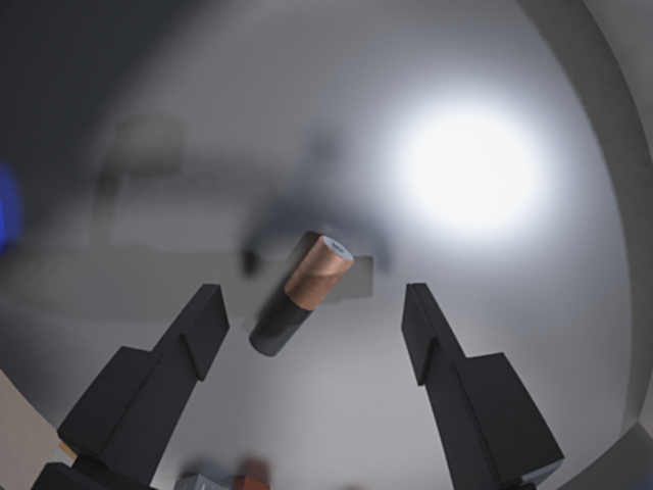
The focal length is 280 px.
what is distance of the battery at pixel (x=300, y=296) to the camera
12.1 centimetres.
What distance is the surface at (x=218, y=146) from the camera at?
11.8 centimetres.
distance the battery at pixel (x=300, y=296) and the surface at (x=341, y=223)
3.8 centimetres.
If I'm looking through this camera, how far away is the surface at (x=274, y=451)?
18.9 centimetres.
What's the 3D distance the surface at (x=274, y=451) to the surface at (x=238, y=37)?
28.0 centimetres.
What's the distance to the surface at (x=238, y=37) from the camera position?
10.2 centimetres.
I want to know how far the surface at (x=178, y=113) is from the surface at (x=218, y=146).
2.8 centimetres.
